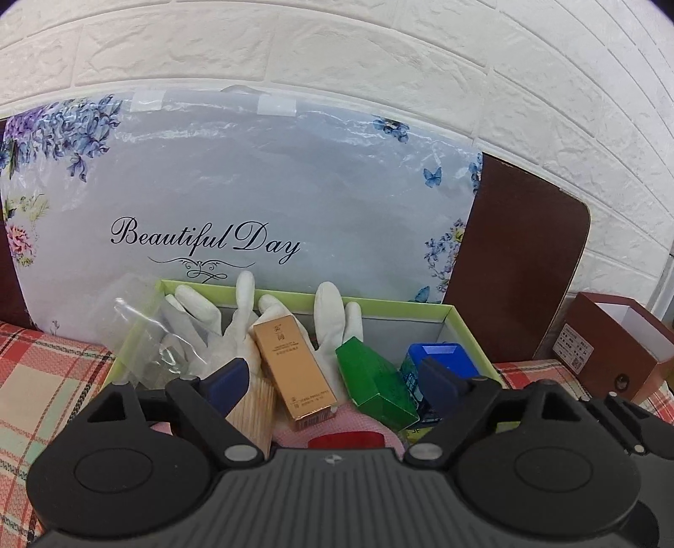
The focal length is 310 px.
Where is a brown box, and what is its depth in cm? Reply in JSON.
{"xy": [307, 396], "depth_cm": 18.6}
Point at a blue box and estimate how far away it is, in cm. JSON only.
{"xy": [450, 354], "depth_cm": 24.5}
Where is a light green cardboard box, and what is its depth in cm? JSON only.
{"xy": [391, 324], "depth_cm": 29.3}
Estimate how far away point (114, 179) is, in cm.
20.3
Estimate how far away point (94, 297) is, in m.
0.251
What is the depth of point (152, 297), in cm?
22.3
